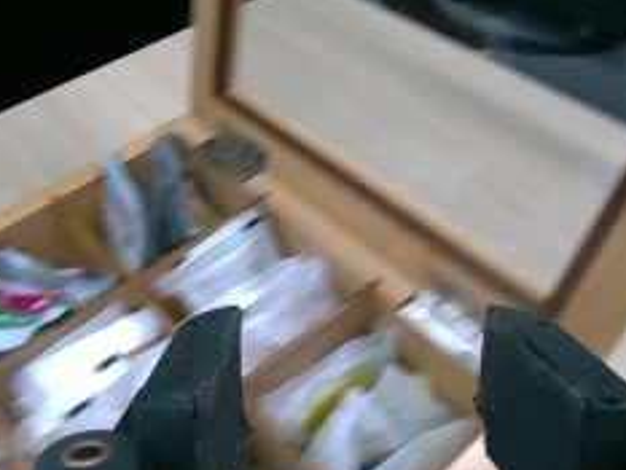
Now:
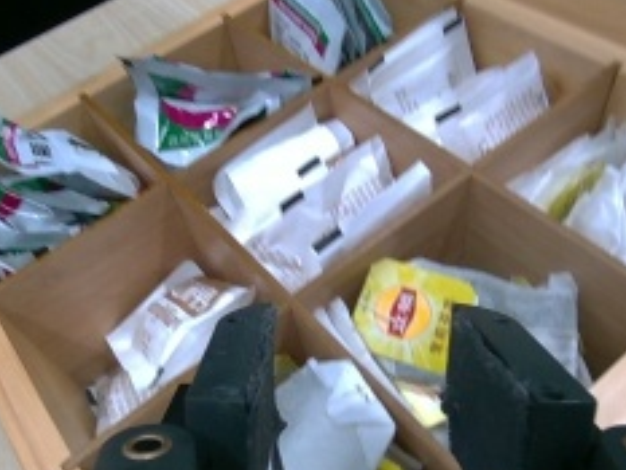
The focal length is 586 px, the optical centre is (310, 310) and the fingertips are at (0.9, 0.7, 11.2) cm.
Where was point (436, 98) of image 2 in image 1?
[239, 285]
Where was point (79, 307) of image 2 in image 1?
out of view
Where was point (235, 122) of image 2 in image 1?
[42, 320]
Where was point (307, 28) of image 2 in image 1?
[125, 218]
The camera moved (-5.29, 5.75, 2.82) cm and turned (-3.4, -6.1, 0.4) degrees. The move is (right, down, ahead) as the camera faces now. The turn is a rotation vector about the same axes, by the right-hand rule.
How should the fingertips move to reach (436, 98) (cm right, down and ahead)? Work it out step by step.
Match in image 1: (239, 285)
Lens distortion: small
Without the rotation = (239, 285) rotated by (3.4, 6.1, -0.4) degrees = (301, 251)
Parallax in y = 251 - 98 = 153 px
Pixels from centre = 251 - 310 = -59 px
Depth = (focal length × move down - pixels from centre × move ahead) / parallax = (586 × 5.75 - (-59) × 2.82) / 153 = (3369.5 - (-166.38)) / 153 = 3535.88 / 153 = 23.1 cm
Right of the camera = (x - centre x) × depth / focal length = (436 - 310) × 23.1 / 586 = 5.0 cm
Down from the camera = (y - centre y) × depth / focal length = (98 - 310) × 23.1 / 586 = -8.4 cm
Offset = (right, down, depth) - fingertips = (5.0, -8.4, 23.1) - (0.9, 0.7, 11.2) = (4.1, -9.1, 11.9) cm
Between the fingers? no
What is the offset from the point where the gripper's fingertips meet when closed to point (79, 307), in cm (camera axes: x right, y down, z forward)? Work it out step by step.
Match in image 1: out of view, so can't triangulate
Depth ≈ 20.2 cm
Right of the camera = (x - centre x) × depth / focal length = (79 - 310) × 20.2 / 586 = -8.0 cm
Down from the camera = (y - centre y) × depth / focal length = (307 - 310) × 20.2 / 586 = -0.1 cm
Offset = (right, down, depth) - fingertips = (-8.0, -0.1, 20.2) - (0.9, 0.7, 11.2) = (-8.9, -0.8, 9.0) cm
Between the fingers? no
